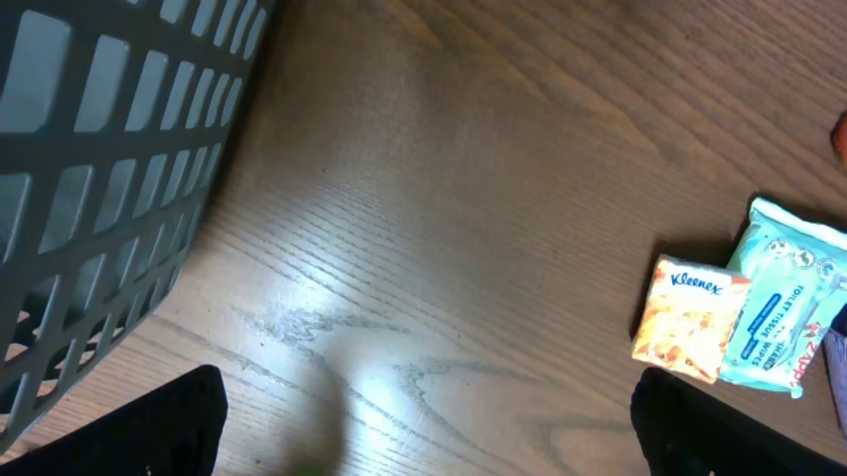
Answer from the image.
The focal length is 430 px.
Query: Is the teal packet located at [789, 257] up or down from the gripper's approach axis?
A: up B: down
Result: B
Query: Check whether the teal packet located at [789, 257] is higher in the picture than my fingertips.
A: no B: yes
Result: B
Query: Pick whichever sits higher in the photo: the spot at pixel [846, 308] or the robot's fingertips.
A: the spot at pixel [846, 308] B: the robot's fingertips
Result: A
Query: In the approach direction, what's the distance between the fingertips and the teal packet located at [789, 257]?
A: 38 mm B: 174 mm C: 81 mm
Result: B
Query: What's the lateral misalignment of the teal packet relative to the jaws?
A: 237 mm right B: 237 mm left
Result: A
